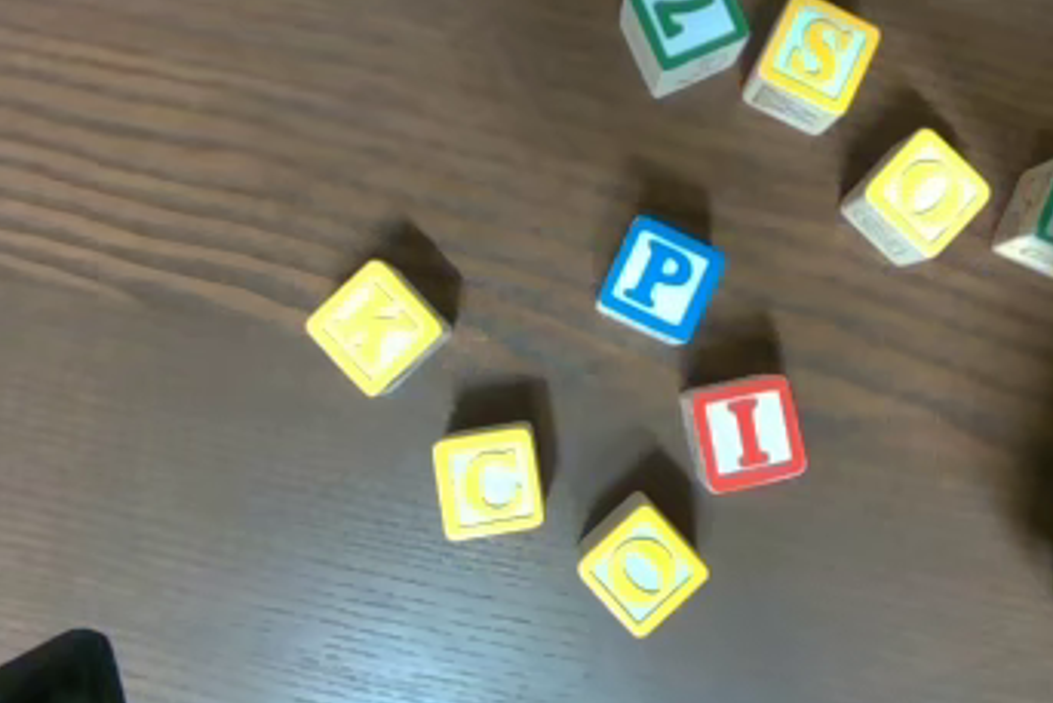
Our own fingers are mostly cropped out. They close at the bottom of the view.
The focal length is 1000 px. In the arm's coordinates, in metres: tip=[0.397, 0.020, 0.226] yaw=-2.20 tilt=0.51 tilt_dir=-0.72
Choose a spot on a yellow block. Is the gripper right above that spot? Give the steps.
Yellow block: pixel (483, 462)
Going straight down, the gripper lands at: (554, 478)
Gap right in the picture ≈ -0.021 m
Gap up in the picture ≈ 0.007 m
Picture right, in the arm's axes = (cos(yaw), sin(yaw)) = (cos(-2.20), sin(-2.20)) = (-0.589, -0.808)
Picture up, in the arm's axes = (-sin(yaw), cos(yaw)) = (0.808, -0.589)
Move = gap right * picture right + gap up * picture up = -0.021 * (-0.589, -0.808) + 0.007 * (0.808, -0.589) = (0.018, 0.013) m
Goal = tip + move = (0.397, 0.020) + (0.018, 0.013) = (0.415, 0.033) m
Length of the move = sqrt(0.018^2 + 0.013^2) = 0.022 m
Lined up (within 0.02 m)? 0.022 >= 0.02, so no
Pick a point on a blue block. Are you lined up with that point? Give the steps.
Blue block: pixel (667, 271)
Going straight down, the gripper lands at: (554, 478)
Gap right in the picture ≈ 0.032 m
Gap up in the picture ≈ 0.064 m
Picture right, in the arm's axes = (cos(yaw), sin(yaw)) = (cos(-2.20), sin(-2.20)) = (-0.589, -0.808)
Picture up, in the arm's axes = (-sin(yaw), cos(yaw)) = (0.808, -0.589)
Move = gap right * picture right + gap up * picture up = 0.032 * (-0.589, -0.808) + 0.064 * (0.808, -0.589) = (0.033, -0.064) m
Goal = tip + move = (0.397, 0.020) + (0.033, -0.064) = (0.430, -0.044) m
Length of the move = sqrt(0.033^2 + (-0.064)^2) = 0.072 m
Lined up (within 0.02 m)? 0.072 >= 0.02, so no
